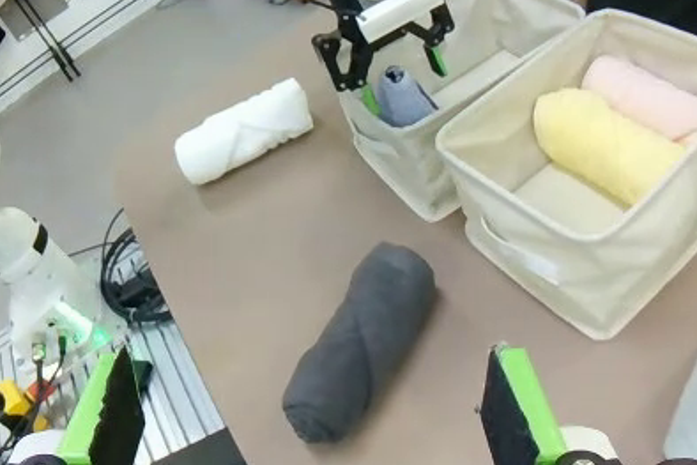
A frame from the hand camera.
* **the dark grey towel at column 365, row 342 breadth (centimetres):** 7.9
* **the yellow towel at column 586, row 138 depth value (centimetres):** 63.0
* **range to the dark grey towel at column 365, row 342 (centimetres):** 57.6
